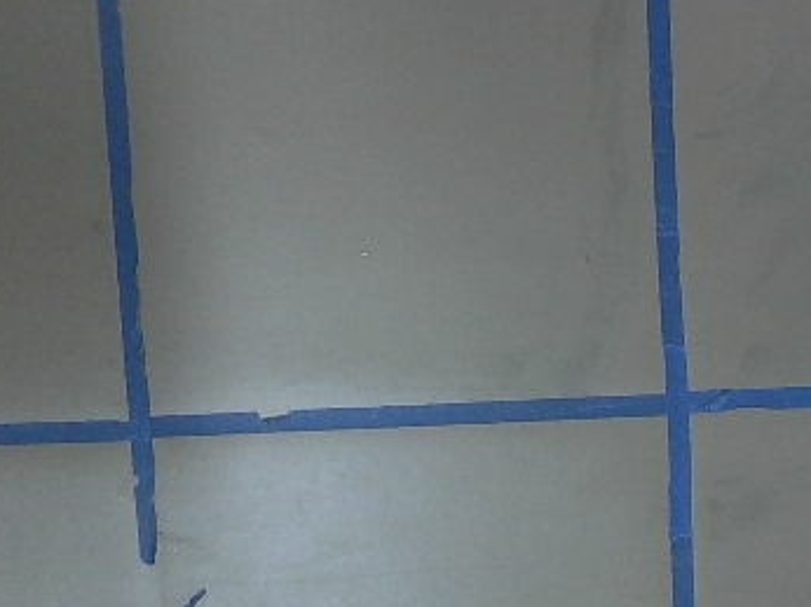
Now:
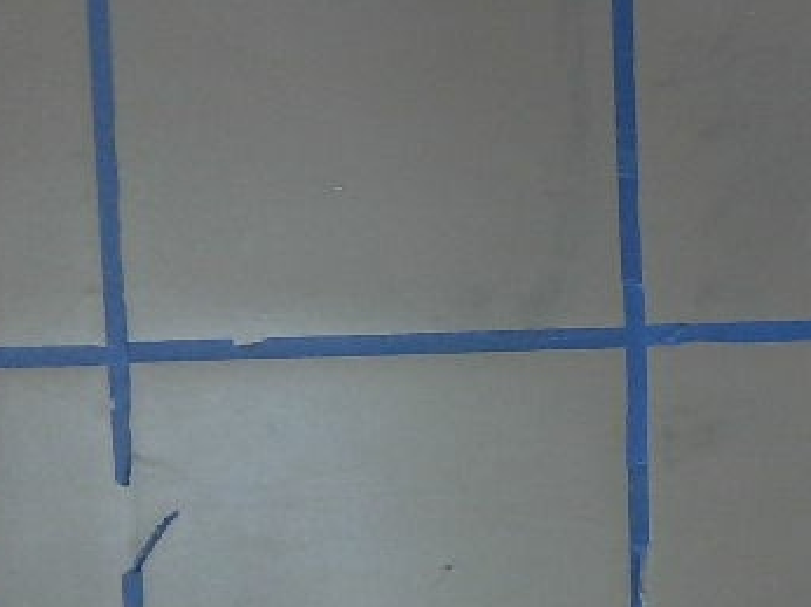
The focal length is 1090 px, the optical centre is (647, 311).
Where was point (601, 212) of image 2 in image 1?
[640, 273]
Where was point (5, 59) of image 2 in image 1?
[18, 125]
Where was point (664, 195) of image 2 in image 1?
[707, 254]
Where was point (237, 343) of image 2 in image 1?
[263, 416]
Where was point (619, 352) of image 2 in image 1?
[661, 421]
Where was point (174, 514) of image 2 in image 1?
[201, 593]
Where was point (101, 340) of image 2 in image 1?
[124, 415]
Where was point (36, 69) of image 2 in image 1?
[49, 134]
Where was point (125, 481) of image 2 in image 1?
[150, 559]
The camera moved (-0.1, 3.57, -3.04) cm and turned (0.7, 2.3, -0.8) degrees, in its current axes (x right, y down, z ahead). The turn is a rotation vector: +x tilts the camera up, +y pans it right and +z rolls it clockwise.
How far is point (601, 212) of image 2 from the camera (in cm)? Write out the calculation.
Match in image 1: (640, 273)
Lens distortion: small
Corrected for the turn = (640, 273) rotated by (-0.7, -2.3, 0.8) degrees = (597, 286)
Shift in y = 286 − 212 = 74 px
Pixels from centre = 286 − 311 = -25 px
Depth = (focal length × move down − pixels from centre × move ahead) ÷ shift = (1090 × 3.57 − (-25) × (-3.04)) ÷ 74 = (3891.3 − 76) ÷ 74 = 3815.3 ÷ 74 = 51.6 cm
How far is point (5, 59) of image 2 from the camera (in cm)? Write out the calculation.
Match in image 1: (18, 125)
Lens distortion: small
Corrected for the turn = (18, 125) rotated by (-0.7, -2.3, 0.8) degrees = (-38, 125)
Shift in y = 125 − 59 = 66 px
Pixels from centre = 125 − 311 = -186 px
Depth = (focal length × move down − pixels from centre × move ahead) ÷ shift = (1090 × 3.57 − (-186) × (-3.04)) ÷ 66 = (3891.3 − 565.44) ÷ 66 = 3325.86 ÷ 66 = 50.4 cm
